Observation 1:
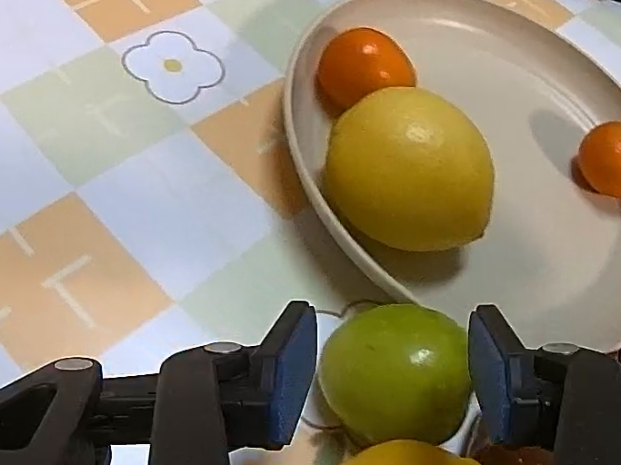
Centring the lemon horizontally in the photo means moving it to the left.
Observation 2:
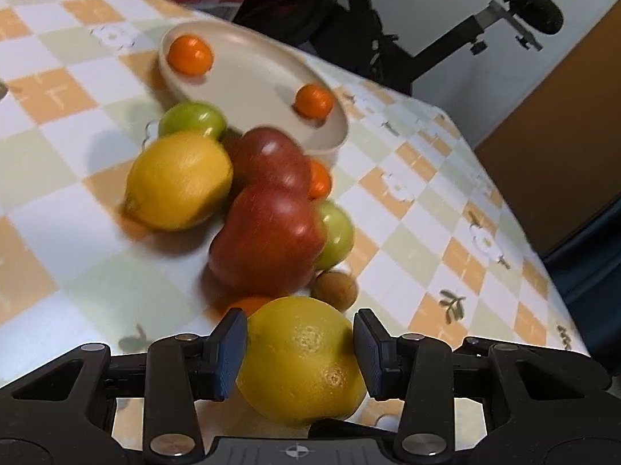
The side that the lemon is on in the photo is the left.
